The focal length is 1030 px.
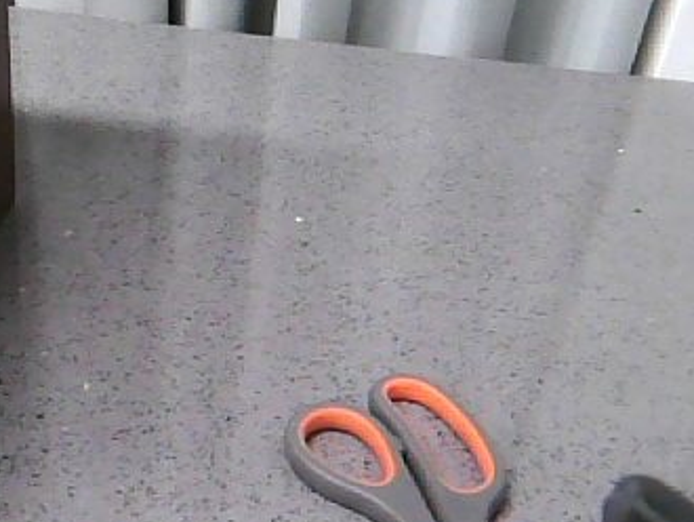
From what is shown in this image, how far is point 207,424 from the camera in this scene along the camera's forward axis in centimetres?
39.5

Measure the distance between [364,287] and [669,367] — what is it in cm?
13.6

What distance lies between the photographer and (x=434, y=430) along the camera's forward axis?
41.1cm

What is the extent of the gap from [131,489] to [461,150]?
1.070 ft

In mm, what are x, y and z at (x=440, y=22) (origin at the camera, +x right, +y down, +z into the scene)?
(64, -166, 729)

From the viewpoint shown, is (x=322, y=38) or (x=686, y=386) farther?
(x=322, y=38)

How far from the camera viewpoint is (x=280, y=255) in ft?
1.633

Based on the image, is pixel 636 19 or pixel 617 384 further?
pixel 636 19

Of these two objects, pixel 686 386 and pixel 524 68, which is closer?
pixel 686 386

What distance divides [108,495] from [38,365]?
7.6 cm

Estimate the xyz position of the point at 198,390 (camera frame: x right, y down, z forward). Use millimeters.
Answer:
(-59, 52, 410)

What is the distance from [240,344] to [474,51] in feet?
1.238

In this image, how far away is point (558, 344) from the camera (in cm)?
47.1

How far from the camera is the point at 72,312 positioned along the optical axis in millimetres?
439

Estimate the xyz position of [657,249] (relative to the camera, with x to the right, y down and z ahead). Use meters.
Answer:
(0.157, -0.006, 0.550)

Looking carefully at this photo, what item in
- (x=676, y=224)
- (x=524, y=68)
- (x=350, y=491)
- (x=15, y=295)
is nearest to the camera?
(x=350, y=491)

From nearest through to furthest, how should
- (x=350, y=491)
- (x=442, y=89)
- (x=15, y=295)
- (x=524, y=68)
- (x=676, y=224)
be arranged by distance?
1. (x=350, y=491)
2. (x=15, y=295)
3. (x=676, y=224)
4. (x=442, y=89)
5. (x=524, y=68)

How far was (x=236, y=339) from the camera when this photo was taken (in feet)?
1.443

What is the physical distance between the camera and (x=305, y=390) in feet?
1.378

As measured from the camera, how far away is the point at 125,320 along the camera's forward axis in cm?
43.9

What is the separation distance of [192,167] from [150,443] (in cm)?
21.3

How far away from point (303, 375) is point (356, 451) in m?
0.046

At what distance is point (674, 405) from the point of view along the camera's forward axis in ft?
1.467
